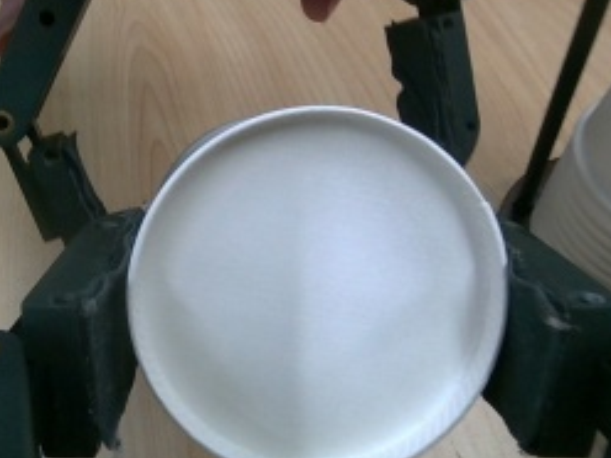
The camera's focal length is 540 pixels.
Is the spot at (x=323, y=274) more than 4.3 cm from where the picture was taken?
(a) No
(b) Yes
b
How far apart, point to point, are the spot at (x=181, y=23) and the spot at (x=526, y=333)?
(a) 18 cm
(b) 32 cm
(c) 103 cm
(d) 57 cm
b
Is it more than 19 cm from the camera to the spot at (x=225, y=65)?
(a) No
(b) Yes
b
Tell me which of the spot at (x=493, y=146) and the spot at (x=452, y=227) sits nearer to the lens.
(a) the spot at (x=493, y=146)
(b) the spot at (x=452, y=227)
b
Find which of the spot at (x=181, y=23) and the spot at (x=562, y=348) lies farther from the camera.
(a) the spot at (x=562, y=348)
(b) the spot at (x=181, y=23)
b
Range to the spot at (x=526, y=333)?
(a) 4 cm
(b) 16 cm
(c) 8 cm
c
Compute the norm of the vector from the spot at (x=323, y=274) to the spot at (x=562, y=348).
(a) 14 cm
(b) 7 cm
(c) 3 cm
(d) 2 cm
c
